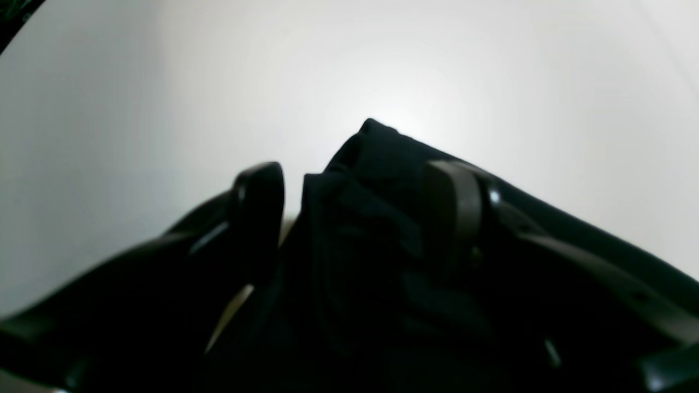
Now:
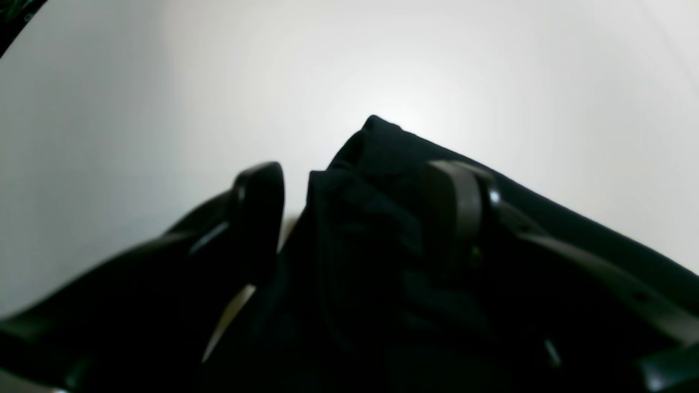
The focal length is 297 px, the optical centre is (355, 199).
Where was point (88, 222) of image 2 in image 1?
[86, 221]
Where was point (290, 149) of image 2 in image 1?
[289, 149]
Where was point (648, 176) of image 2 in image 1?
[644, 177]
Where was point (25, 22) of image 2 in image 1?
[23, 21]
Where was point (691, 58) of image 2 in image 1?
[687, 60]
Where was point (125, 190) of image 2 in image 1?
[123, 189]
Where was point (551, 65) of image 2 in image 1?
[548, 67]
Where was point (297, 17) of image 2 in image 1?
[296, 17]
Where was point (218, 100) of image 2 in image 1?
[216, 100]
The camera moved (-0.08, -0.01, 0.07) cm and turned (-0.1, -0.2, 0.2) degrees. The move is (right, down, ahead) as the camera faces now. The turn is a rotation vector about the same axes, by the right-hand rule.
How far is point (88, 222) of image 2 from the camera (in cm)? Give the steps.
In image 1: (86, 221)
Lens distortion: small
Corrected for the turn = (86, 221) rotated by (0.1, 0.2, -0.2) degrees = (88, 221)
Parallax in y = 221 − 222 = -1 px, too small to triangulate
Estimated depth ≈ 15.6 cm
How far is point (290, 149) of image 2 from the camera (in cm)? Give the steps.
In image 1: (289, 149)
Lens distortion: small
Corrected for the turn = (289, 149) rotated by (0.1, 0.2, -0.2) degrees = (290, 149)
Parallax in x = 290 − 290 = 0 px, too small to triangulate
Estimated depth ≈ 17.9 cm
